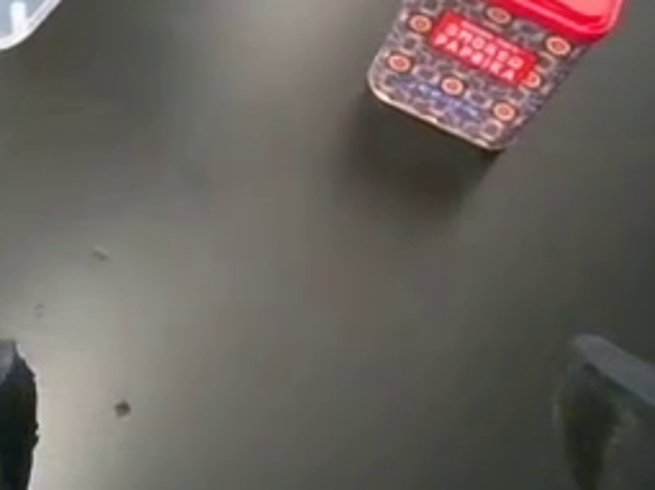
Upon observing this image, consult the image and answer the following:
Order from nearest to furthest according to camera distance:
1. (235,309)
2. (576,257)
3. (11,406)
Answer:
(11,406)
(235,309)
(576,257)

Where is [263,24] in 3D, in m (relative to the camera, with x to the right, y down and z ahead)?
(-0.029, -0.098, 0.367)

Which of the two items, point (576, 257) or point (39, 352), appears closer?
point (39, 352)

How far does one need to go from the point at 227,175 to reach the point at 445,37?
98mm

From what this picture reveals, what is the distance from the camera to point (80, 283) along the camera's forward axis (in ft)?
0.98

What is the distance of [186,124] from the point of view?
33.7 cm

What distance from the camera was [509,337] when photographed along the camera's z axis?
1.090ft

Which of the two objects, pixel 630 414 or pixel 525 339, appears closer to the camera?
pixel 630 414

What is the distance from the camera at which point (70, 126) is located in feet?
1.06

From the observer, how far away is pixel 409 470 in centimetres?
30.0

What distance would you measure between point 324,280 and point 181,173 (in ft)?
0.23

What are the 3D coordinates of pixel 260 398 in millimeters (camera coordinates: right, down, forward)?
(-25, 55, 297)

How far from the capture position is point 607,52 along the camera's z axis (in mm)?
407

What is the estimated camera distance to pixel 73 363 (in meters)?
0.29

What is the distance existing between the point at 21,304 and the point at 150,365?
0.05 metres

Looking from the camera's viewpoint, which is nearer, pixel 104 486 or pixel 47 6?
pixel 104 486

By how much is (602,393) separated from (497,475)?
221 millimetres

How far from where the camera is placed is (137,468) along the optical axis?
0.28 m

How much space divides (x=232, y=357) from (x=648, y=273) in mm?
177

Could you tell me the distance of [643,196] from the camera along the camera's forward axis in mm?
376

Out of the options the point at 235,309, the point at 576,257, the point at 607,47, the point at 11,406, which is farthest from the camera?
the point at 607,47

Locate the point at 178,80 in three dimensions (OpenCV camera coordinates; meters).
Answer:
(-0.063, -0.069, 0.345)

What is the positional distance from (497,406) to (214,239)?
0.12m
